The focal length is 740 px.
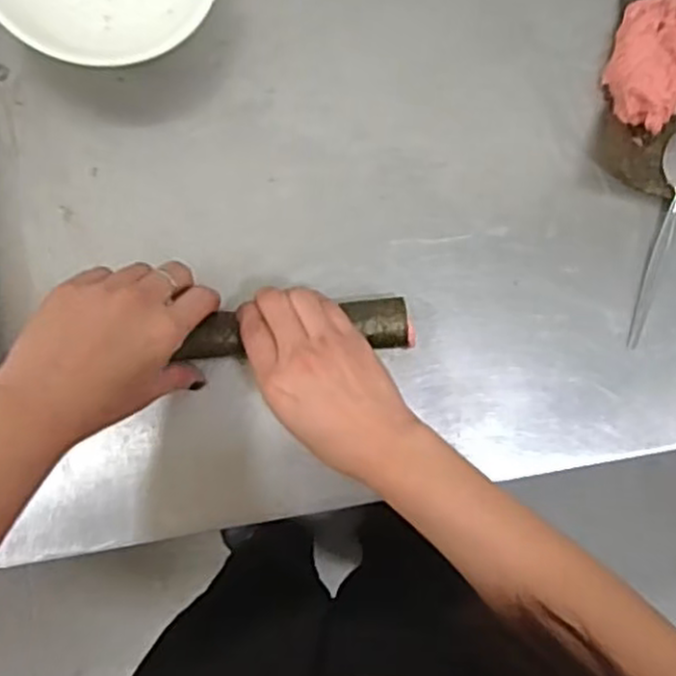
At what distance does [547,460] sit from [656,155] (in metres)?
0.23

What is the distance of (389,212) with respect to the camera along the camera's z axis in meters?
0.51

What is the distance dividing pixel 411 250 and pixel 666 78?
8.53 inches

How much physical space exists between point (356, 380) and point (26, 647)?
40.86 inches

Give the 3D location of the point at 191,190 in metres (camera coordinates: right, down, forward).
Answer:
(-0.093, -0.097, 0.514)

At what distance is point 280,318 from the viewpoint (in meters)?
0.45

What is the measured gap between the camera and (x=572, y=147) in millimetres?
522

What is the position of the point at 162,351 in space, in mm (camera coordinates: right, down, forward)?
(-92, 8, 421)

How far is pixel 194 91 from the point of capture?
523 millimetres

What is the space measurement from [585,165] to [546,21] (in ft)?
0.35

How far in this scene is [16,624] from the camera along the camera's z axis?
1.22 m

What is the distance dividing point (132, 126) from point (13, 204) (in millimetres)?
91

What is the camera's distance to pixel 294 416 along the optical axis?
43.4cm

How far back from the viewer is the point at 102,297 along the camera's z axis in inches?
16.23

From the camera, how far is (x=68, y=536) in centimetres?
48.8

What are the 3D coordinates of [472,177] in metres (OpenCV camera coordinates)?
(0.098, -0.112, 0.515)

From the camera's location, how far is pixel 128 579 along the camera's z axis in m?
1.26

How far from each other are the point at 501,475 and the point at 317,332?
17.4 centimetres
